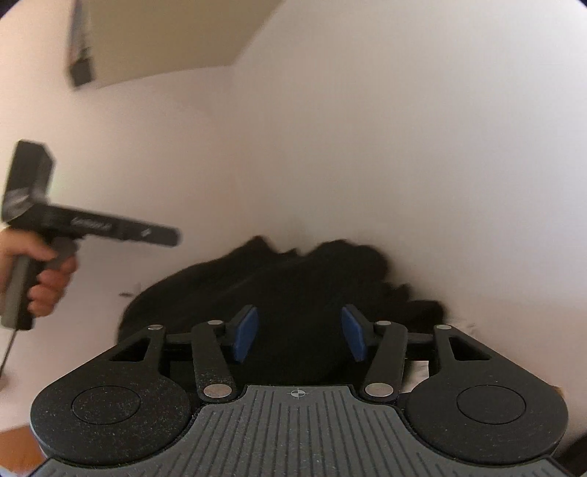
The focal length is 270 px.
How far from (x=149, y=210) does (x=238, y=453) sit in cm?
40.4

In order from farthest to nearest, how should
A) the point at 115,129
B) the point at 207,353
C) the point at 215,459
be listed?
the point at 115,129 → the point at 207,353 → the point at 215,459

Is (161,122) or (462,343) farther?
(161,122)

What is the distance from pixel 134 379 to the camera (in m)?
0.05

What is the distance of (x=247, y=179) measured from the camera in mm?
430

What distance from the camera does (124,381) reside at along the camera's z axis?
5.3 centimetres

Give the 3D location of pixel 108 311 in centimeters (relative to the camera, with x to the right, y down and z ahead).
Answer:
(-29.2, 9.9, 33.6)

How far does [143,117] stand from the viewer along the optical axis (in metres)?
0.35

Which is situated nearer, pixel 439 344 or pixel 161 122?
pixel 439 344

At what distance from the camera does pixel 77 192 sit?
0.30m

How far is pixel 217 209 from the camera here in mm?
421

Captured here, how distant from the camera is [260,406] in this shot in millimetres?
52

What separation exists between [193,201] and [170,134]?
11.8 cm

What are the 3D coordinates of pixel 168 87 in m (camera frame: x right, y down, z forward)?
(-0.215, -0.260, 0.355)

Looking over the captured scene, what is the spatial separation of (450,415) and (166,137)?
0.46 meters

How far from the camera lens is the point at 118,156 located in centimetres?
33.4

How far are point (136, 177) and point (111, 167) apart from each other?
1.82 inches

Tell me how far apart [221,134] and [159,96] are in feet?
0.42

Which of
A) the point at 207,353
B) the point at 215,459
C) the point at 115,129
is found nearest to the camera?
the point at 215,459

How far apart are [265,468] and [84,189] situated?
1.435 feet

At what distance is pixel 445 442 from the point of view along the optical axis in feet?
0.12

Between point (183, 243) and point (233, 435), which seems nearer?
point (233, 435)

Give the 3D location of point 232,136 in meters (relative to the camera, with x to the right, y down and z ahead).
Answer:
(-0.113, -0.183, 0.420)
